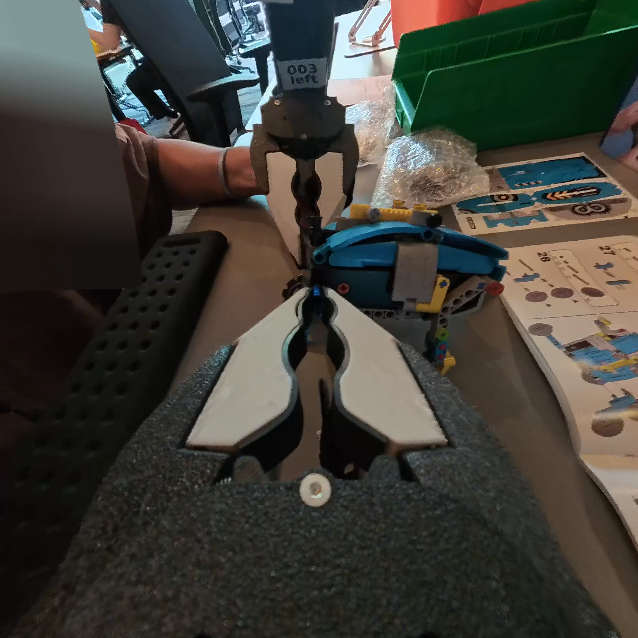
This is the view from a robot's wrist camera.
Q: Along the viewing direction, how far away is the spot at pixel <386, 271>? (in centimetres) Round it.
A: 15 centimetres.
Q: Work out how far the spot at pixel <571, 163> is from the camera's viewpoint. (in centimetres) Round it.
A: 32 centimetres.
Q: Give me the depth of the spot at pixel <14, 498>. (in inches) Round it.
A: 7 inches.
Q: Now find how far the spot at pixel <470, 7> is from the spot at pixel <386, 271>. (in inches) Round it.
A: 22 inches.
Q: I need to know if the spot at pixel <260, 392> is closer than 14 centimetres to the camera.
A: Yes.
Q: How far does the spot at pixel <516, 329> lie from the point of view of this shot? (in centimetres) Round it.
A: 21 centimetres.
